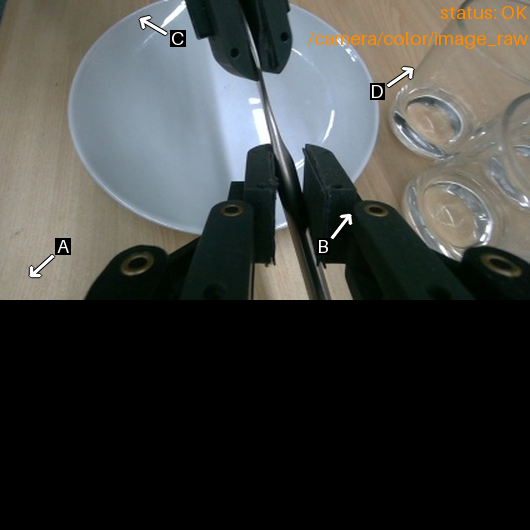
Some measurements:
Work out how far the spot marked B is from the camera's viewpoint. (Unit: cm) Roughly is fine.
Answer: 7 cm, roughly.
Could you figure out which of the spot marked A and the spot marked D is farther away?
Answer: The spot marked D is more distant.
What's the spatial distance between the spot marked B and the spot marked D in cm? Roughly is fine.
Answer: ~22 cm
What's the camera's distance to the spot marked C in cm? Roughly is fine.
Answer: Close to 21 cm.
